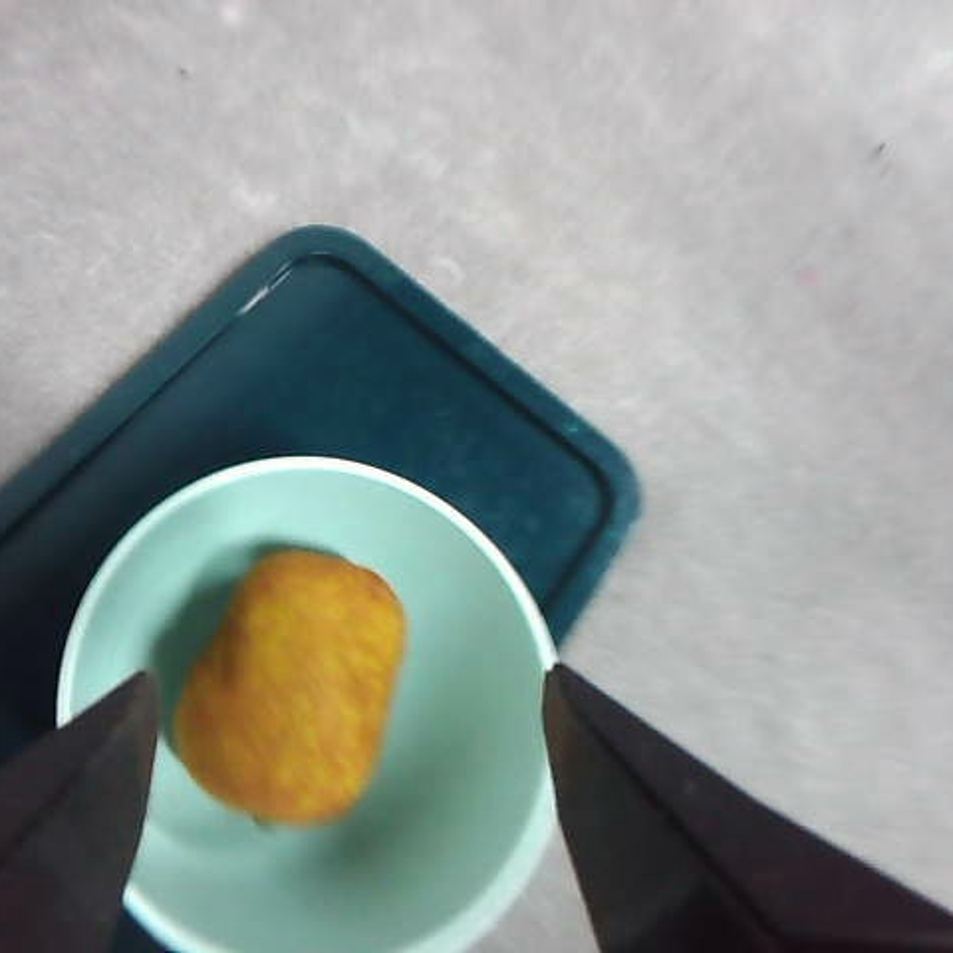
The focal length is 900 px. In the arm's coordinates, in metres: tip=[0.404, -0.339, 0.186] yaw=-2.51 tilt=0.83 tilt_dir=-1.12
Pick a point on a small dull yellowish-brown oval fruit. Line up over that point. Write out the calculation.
Small dull yellowish-brown oval fruit: pixel (294, 685)
Going straight down, the gripper lands at: (276, 794)
Gap right in the picture ≈ 0.003 m
Gap up in the picture ≈ 0.025 m
Picture right, in the arm's axes = (cos(yaw), sin(yaw)) = (cos(-2.51), sin(-2.51)) = (-0.807, -0.590)
Picture up, in the arm's axes = (-sin(yaw), cos(yaw)) = (0.590, -0.807)
Move = gap right · picture right + gap up · picture up = 0.003 · (-0.807, -0.590) + 0.025 · (0.590, -0.807) = (0.012, -0.022) m
New position = tip + move = (0.404, -0.339) + (0.012, -0.022) = (0.416, -0.361) m
Length of the move = √(0.012² + (-0.022)²) = 0.025 m
Already lined up (within 0.02 m)? 0.025 ≥ 0.02, so no
